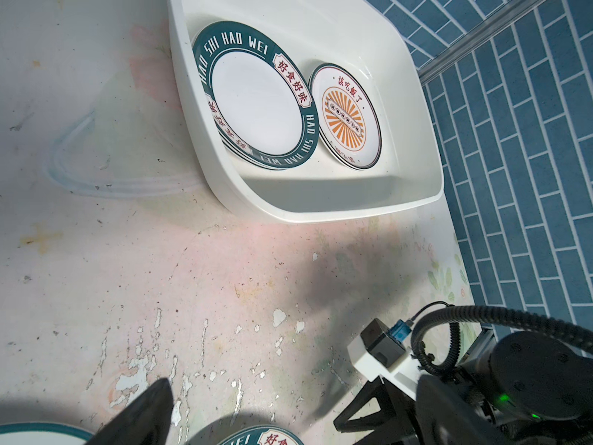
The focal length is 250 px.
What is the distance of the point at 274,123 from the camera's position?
1.108ft

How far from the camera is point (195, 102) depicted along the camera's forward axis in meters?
0.204

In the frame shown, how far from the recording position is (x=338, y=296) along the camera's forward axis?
14.50 inches

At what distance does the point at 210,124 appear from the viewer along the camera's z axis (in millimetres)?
204

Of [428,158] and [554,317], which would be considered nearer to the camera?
[428,158]

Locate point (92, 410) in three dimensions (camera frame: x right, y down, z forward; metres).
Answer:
(-0.159, 0.137, 0.185)

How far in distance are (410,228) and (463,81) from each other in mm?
457

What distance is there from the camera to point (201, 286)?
0.833ft

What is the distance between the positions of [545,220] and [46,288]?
89.7 centimetres

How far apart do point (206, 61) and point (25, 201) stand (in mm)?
210

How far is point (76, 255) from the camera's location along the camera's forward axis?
0.203m

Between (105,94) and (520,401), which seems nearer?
(520,401)

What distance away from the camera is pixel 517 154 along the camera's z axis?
63.7 cm

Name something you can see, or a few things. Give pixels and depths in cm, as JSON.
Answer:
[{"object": "lettered plate", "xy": [255, 100], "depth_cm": 32.7}, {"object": "sunburst plate", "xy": [345, 118], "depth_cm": 44.8}]

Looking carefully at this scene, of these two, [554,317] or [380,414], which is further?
[554,317]

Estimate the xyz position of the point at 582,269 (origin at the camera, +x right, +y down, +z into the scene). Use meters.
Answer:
(0.651, 0.099, 0.566)

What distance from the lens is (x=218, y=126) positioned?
0.888ft

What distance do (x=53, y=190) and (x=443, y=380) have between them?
1.301 feet
